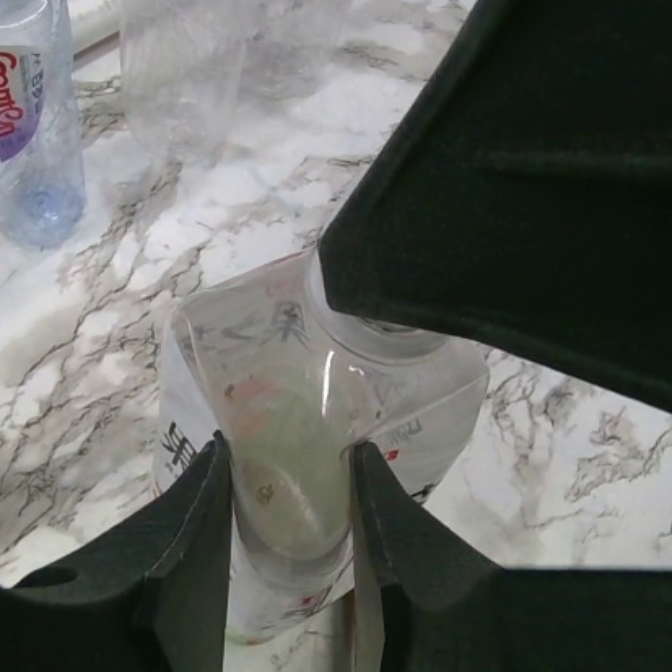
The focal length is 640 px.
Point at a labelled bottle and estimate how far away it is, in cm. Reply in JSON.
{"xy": [183, 25], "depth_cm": 30.9}
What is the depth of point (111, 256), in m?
0.347
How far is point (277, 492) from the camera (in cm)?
13.3
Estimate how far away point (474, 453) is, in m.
0.352
